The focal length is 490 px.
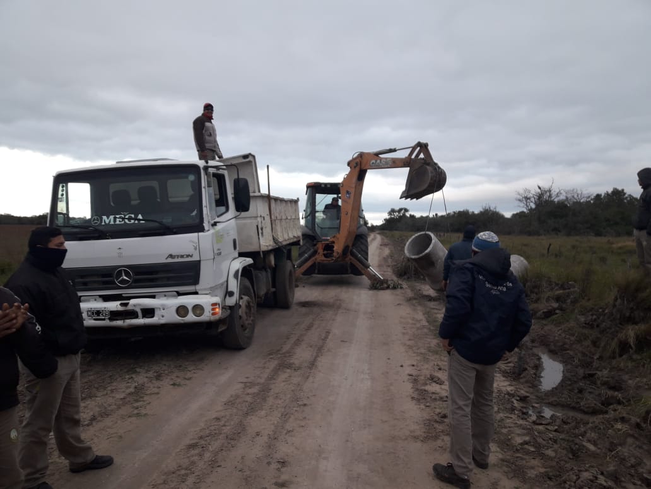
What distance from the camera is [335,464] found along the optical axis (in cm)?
382

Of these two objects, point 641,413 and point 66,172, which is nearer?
point 641,413

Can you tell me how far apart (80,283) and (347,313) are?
5290 millimetres

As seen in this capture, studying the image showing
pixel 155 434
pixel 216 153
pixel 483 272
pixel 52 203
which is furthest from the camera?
pixel 216 153

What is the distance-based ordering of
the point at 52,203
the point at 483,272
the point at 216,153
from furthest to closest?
the point at 216,153
the point at 52,203
the point at 483,272

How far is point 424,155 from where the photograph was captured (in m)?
10.3

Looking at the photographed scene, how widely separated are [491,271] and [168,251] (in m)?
3.90

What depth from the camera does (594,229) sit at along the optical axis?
36.4 m

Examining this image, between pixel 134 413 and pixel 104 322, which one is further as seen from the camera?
pixel 104 322

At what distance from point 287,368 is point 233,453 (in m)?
2.26

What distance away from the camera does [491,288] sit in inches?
141

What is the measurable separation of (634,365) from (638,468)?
235 cm

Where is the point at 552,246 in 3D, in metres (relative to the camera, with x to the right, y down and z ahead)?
(9.64, 0.09, 20.69)

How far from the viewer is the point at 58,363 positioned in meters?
3.34

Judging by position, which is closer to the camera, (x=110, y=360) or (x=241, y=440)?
(x=241, y=440)

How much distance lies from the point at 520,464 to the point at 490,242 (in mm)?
1795

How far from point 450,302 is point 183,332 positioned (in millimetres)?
3775

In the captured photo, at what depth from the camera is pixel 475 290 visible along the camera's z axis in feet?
11.7

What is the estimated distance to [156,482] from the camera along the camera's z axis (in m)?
3.56

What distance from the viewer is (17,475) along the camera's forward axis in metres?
2.84

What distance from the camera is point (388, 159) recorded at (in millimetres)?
10945

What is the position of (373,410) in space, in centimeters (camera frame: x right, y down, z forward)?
(48, 168, 495)

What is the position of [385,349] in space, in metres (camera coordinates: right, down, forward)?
(0.89, 1.56, 7.22)
